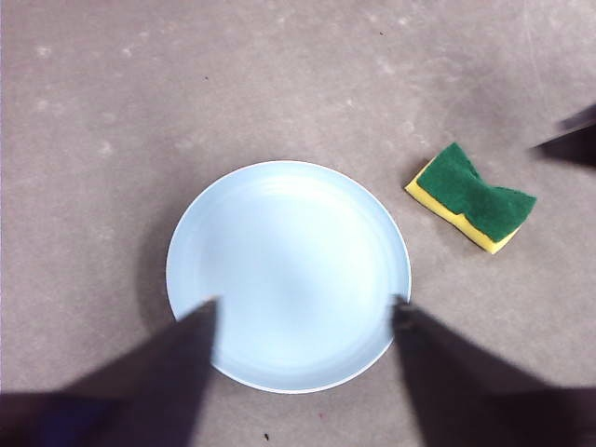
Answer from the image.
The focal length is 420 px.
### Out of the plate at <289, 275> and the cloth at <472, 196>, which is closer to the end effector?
plate

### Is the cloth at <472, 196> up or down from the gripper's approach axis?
down

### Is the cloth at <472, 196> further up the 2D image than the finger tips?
yes

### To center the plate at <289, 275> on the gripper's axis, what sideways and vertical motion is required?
left by 0.014 m, down by 0.098 m

